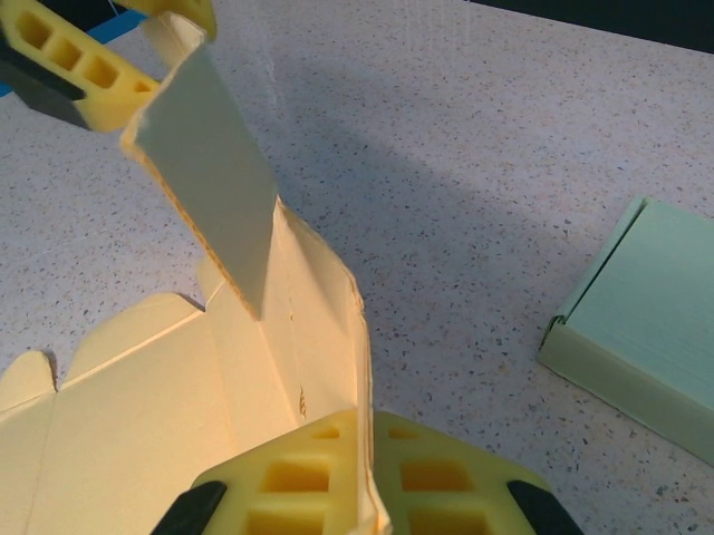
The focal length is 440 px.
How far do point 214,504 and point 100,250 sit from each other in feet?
1.095

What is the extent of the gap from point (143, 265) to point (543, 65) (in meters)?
0.394

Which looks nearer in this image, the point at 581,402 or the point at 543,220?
the point at 581,402

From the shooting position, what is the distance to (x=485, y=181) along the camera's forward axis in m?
0.327

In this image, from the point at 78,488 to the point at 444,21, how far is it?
20.76 inches

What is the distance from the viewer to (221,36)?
1.744 feet

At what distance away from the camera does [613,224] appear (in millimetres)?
288

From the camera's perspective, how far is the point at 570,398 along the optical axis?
0.226 m

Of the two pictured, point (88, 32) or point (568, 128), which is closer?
point (568, 128)

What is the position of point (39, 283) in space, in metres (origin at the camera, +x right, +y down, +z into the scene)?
(-0.238, 0.009, 0.322)

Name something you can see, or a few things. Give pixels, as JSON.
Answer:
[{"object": "wall", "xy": [322, 334]}]

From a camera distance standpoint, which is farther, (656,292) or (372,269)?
(372,269)

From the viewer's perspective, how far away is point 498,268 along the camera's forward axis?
280 mm

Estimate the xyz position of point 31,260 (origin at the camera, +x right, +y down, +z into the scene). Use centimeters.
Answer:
(-25.6, -0.9, 33.9)

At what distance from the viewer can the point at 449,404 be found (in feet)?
0.763

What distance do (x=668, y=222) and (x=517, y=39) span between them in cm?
29.5

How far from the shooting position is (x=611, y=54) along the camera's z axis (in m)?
0.405

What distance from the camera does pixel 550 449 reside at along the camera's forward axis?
0.699 feet
